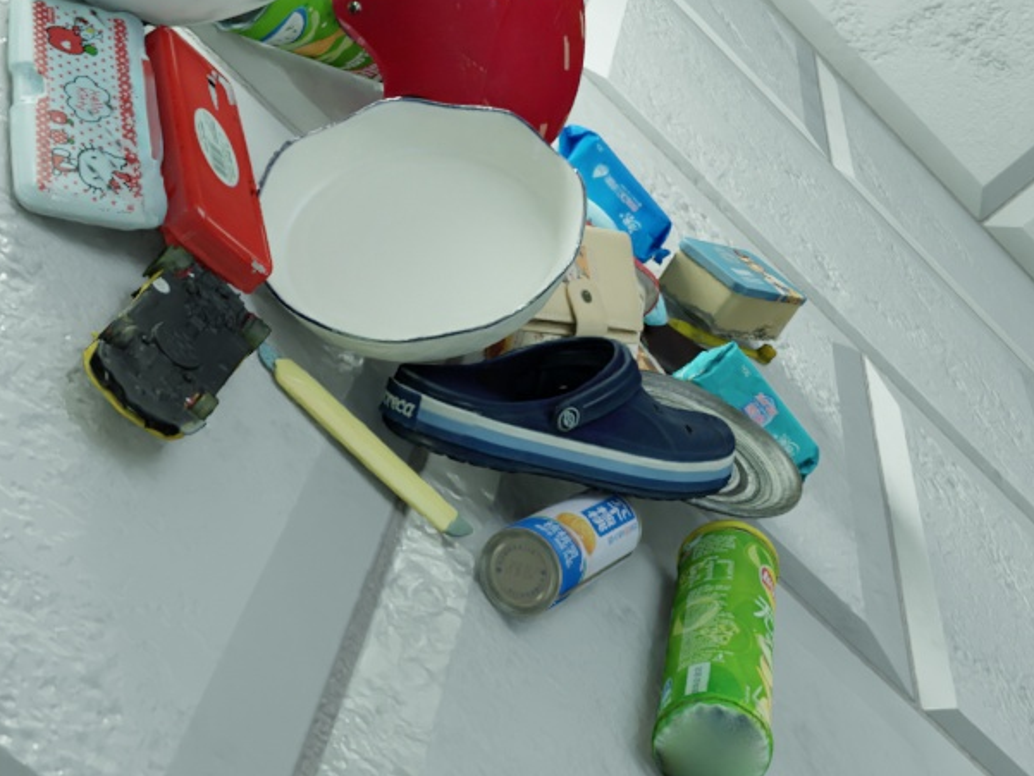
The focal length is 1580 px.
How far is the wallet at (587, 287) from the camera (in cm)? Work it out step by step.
Edge pixels: (509, 338), (640, 338)
True size across the view ≈ 8.6 cm
Size in the image = 640 − 509 = 131 px
Depth = focal length × true size ÷ size in the image = 1580 × 8.6 ÷ 131 = 103.7 cm
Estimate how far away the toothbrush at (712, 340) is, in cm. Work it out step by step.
Edge pixels: (668, 325), (776, 354)
True size across the view ≈ 10.7 cm
Size in the image = √((776 − 668)² + (354 − 325)²) = 112 px
Depth = focal length × true size ÷ size in the image = 1580 × 10.7 ÷ 112 = 150.9 cm
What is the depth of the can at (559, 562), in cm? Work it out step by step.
Edge pixels: (486, 596), (627, 501)
True size across the view ≈ 10.4 cm
Size in the image = √((627 − 486)² + (596 − 501)²) = 170 px
Depth = focal length × true size ÷ size in the image = 1580 × 10.4 ÷ 170 = 96.7 cm
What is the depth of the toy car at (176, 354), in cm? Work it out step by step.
Edge pixels: (224, 280), (124, 415)
True size across the view ≈ 8.5 cm
Size in the image = √((224 − 124)² + (415 − 280)²) = 168 px
Depth = focal length × true size ÷ size in the image = 1580 × 8.5 ÷ 168 = 79.9 cm
